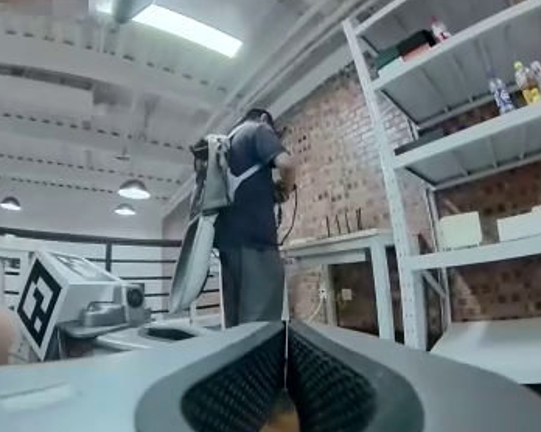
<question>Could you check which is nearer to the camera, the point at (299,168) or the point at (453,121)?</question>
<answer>The point at (453,121).</answer>
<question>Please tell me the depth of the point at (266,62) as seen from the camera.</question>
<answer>~2.27 m.</answer>
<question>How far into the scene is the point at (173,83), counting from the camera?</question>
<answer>~2.63 m.</answer>
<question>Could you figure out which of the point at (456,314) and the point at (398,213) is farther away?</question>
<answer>The point at (456,314).</answer>
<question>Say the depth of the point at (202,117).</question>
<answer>~3.58 m.</answer>
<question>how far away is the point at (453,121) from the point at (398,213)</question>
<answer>~0.90 m.</answer>
